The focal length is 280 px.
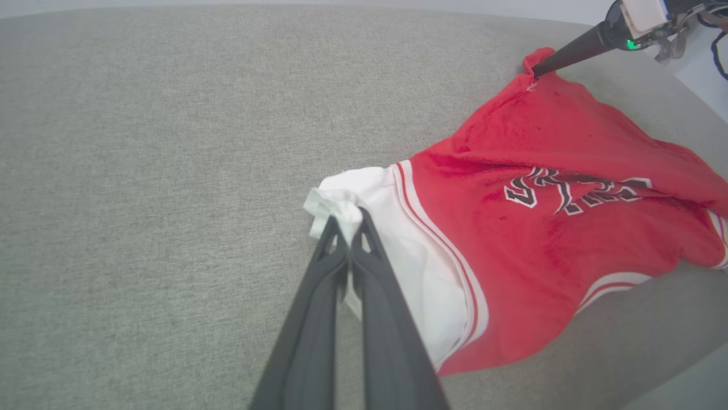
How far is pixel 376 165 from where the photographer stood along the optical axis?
0.224m

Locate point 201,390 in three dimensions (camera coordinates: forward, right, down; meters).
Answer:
(0.144, -0.087, 0.105)

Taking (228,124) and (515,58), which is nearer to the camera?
(228,124)

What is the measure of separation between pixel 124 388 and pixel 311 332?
6.13 inches

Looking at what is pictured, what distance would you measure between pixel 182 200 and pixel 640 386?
0.356 metres

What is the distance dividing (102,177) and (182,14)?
0.805ft

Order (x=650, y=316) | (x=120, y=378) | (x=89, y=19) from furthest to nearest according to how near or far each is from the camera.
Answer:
(x=89, y=19), (x=650, y=316), (x=120, y=378)

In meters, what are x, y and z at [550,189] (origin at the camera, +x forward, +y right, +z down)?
(0.225, 0.155, -0.005)

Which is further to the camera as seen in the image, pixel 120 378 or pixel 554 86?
pixel 554 86

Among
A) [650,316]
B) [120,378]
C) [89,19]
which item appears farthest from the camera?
[89,19]

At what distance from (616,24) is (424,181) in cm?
23.0

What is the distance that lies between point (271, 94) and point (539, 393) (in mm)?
307

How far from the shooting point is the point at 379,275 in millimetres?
72

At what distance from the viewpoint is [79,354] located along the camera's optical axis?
0.139 m

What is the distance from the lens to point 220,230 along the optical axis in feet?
0.594

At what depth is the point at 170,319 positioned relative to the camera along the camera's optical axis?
154mm

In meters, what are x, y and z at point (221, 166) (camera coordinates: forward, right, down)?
(0.203, -0.104, -0.022)

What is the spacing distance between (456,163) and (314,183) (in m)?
0.115

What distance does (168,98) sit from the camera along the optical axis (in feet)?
0.756

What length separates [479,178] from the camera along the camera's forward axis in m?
0.221

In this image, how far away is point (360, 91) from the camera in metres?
0.268

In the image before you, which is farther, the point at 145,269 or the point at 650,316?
the point at 650,316

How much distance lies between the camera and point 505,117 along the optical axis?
0.273 meters
